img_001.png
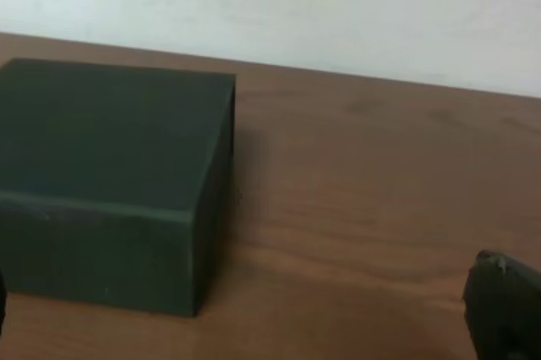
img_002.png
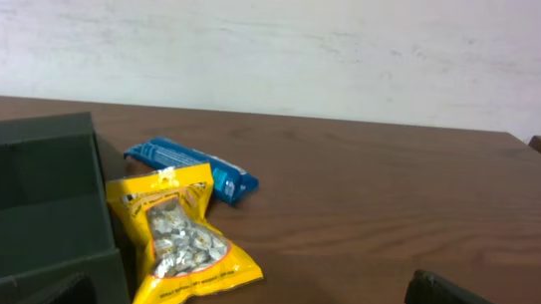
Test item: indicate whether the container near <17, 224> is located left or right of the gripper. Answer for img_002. left
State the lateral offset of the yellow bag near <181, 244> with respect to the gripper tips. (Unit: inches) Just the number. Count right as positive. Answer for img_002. -2.3
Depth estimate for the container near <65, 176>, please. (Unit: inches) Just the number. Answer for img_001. 11.0
